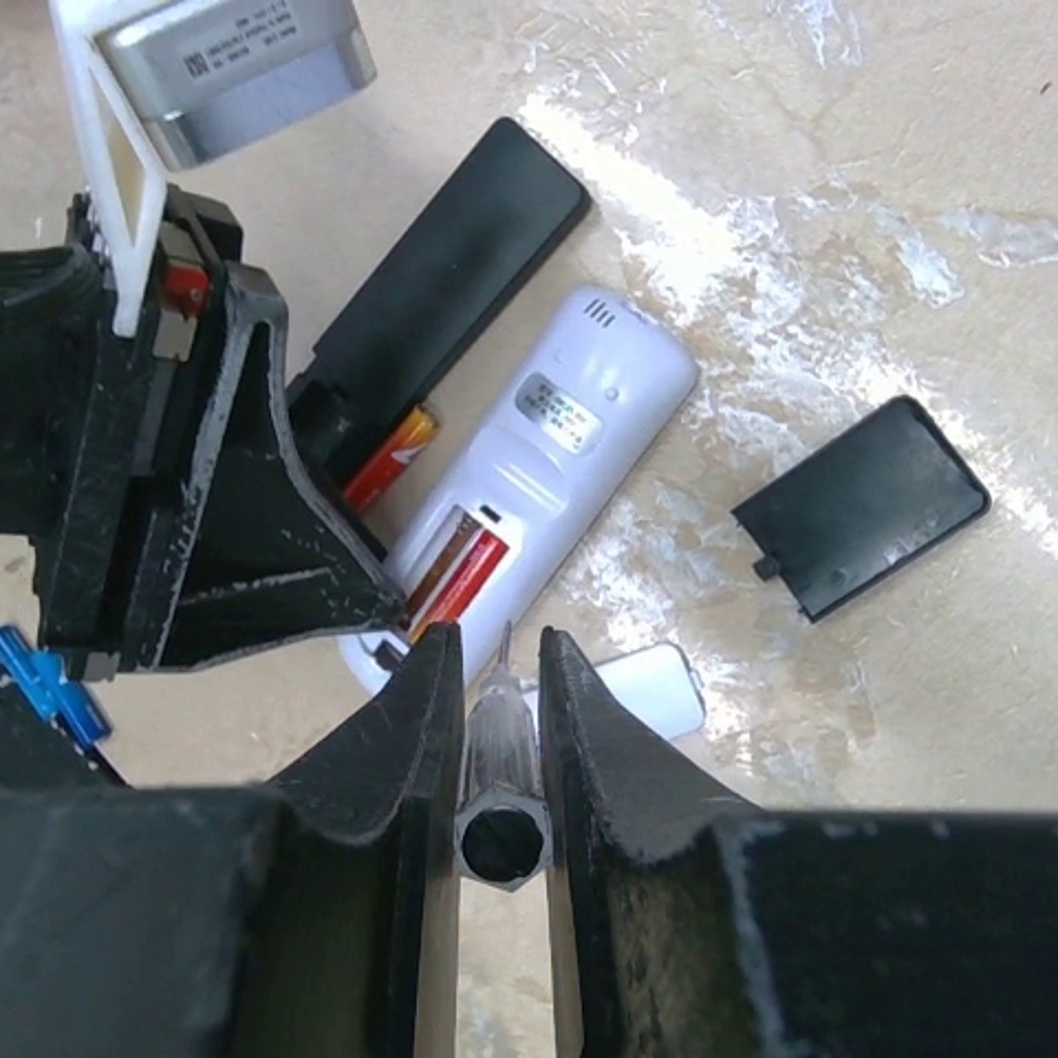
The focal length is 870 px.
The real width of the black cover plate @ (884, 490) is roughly 0.037 metres.
